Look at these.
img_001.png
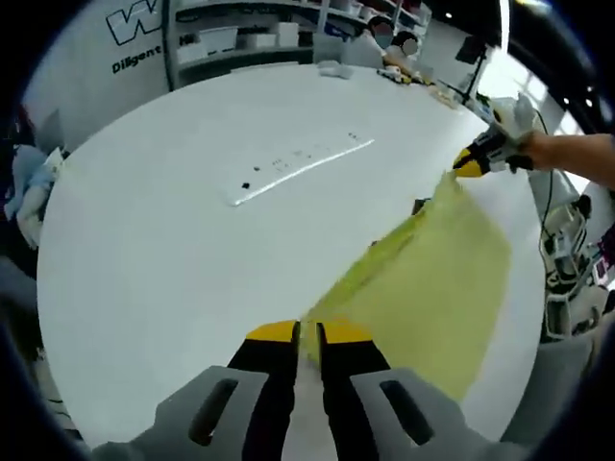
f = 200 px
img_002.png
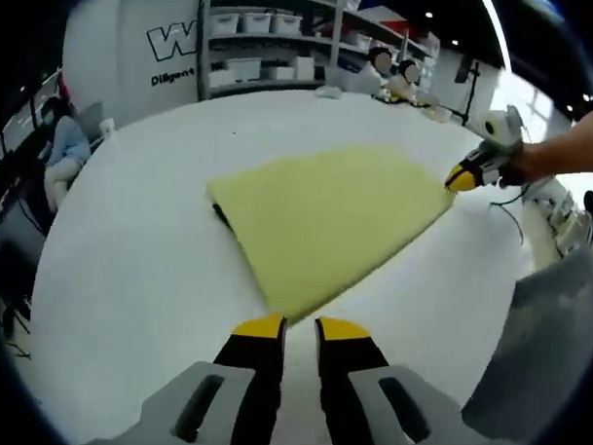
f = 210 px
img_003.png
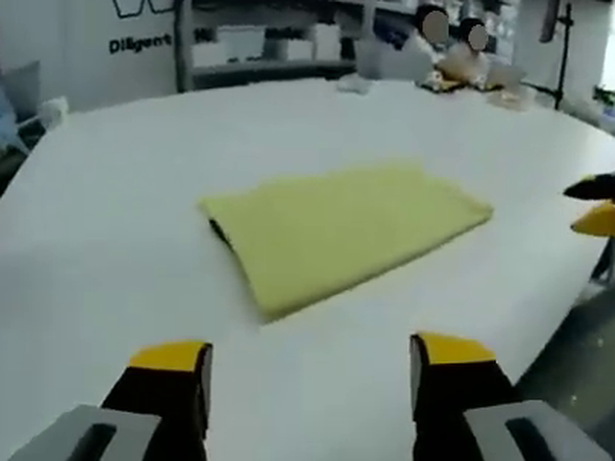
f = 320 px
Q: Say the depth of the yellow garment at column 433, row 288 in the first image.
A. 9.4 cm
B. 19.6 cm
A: B
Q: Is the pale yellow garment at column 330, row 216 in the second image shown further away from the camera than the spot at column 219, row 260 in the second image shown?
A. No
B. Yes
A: B
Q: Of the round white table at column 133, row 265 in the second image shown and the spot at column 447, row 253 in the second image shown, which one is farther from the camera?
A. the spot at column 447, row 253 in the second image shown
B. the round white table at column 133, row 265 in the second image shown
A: A
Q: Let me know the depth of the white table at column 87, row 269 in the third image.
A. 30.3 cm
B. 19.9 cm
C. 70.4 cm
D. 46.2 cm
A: A
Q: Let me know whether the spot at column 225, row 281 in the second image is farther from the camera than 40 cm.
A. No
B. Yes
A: A
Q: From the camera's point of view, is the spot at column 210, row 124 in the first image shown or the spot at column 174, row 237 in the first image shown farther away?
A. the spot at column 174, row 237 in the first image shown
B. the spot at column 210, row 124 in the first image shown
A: B
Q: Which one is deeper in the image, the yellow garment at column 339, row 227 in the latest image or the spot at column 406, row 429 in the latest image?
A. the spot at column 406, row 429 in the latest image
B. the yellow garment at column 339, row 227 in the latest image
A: B
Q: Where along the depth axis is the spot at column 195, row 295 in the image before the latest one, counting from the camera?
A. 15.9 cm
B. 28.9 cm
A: A
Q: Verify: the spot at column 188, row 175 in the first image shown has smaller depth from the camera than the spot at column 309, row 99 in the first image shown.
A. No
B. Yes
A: B
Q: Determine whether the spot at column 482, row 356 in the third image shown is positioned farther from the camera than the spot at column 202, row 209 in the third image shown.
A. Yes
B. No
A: B
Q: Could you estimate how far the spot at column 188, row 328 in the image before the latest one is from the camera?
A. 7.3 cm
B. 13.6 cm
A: B
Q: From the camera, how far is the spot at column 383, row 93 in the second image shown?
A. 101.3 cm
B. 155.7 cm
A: A
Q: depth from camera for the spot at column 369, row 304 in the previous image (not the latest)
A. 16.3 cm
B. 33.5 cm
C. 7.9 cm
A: A
